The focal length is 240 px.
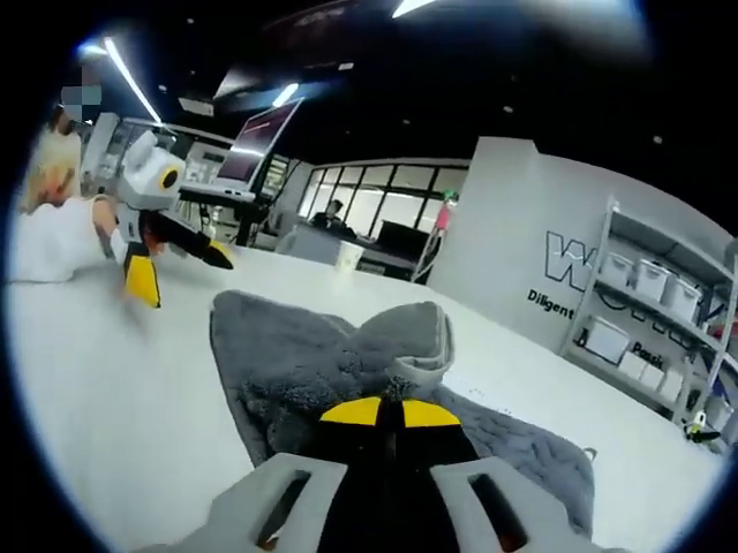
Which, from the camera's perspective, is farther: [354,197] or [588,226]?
[354,197]

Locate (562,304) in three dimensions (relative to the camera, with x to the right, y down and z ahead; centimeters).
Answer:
(172.8, 15.9, 189.2)

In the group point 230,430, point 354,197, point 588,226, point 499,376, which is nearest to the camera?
point 230,430

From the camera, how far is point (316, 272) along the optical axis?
1.944 feet

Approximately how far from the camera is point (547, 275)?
2032 millimetres

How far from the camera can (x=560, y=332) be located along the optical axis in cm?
186.0

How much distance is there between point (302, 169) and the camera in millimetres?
5348

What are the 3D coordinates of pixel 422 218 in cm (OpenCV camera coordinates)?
(64.1, -112.9, 379.2)

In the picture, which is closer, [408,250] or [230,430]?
[230,430]

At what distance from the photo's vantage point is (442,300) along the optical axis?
2.959 ft

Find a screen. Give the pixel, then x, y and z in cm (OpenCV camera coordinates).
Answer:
(260, 144), at (-28.0, -32.8, 43.3)

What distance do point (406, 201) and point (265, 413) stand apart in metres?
4.272

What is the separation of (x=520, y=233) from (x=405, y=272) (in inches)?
56.18

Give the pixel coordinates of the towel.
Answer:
(306, 363)

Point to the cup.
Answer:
(349, 255)

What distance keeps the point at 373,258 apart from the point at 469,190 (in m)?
1.386

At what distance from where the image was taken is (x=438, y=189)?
3.611 meters

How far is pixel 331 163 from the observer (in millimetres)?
5515

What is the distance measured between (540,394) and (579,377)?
336 mm

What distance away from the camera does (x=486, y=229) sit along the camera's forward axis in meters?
2.456
